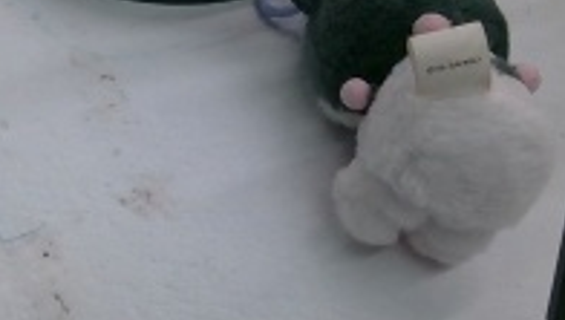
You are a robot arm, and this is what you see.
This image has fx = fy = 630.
Query: What's the z-distance of the spot at (387, 116) from the camera? In centimetres, please.
Result: Approximately 17.2 cm.
Query: Is the spot at (10, 7) more distant from the camera than 40 cm? Return a boolean.
Result: False
Query: Which one is less deep in the scene, the spot at (59, 301) or the spot at (281, 131)?
Result: The spot at (59, 301).
Query: Depth to the spot at (387, 286), please. In centimetres, please.
Result: Approximately 18.8 cm.
Query: Tell which is farther away: the spot at (347, 315) or the spot at (220, 122).
Result: The spot at (220, 122).
Query: The spot at (387, 116) to the spot at (281, 131), how far? In centimetres, please.
Result: Approximately 5.7 cm.
